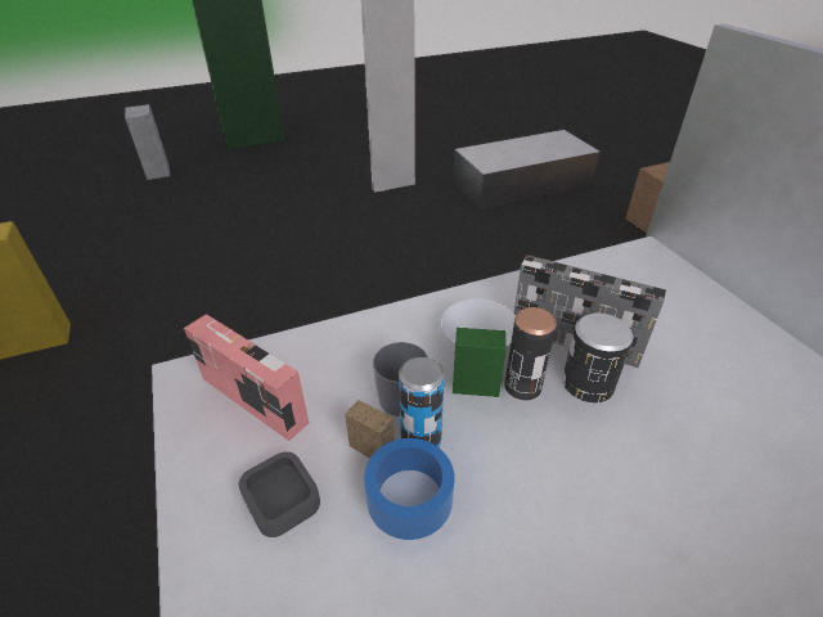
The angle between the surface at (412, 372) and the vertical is 90 degrees.
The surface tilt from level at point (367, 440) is 90 degrees.
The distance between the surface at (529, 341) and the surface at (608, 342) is 10 centimeters.
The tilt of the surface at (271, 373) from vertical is 90 degrees.
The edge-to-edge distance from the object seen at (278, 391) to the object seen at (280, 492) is 3 centimeters.
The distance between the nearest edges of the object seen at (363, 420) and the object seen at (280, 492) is 7 centimeters.
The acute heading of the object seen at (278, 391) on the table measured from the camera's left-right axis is 37 degrees.
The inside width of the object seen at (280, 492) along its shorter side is 6 centimeters.
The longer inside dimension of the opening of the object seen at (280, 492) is 7 centimeters.
